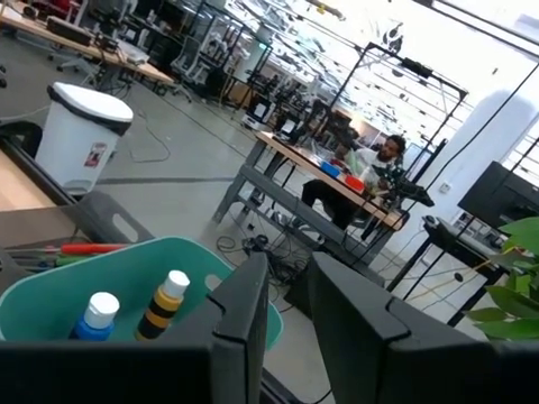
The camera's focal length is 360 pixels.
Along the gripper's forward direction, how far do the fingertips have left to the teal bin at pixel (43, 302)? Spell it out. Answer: seventeen centimetres
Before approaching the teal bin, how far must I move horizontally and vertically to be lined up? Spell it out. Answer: left: nineteen centimetres, then down: thirteen centimetres
